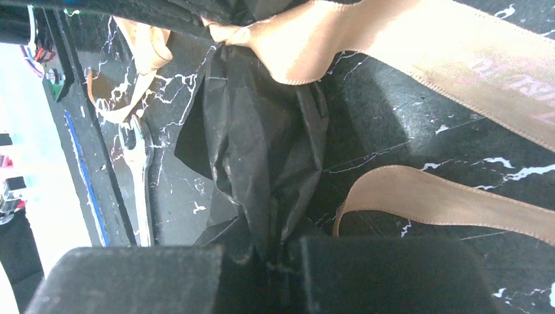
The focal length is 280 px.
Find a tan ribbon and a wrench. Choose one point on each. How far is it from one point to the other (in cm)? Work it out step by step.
Tan ribbon: pixel (478, 59), depth: about 9.0 cm
Wrench: pixel (135, 139), depth: about 24.6 cm
Difference in the image plane: about 18.9 cm
Depth difference = 24.6 - 9.0 = 15.6 cm
Straight-line distance = sqrt(difference in the image plane^2 + depth difference^2) = sqrt(18.9^2 + 15.6^2) = 24.5 cm
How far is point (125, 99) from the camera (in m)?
0.25
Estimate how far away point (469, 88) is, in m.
0.09
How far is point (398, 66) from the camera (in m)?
0.11
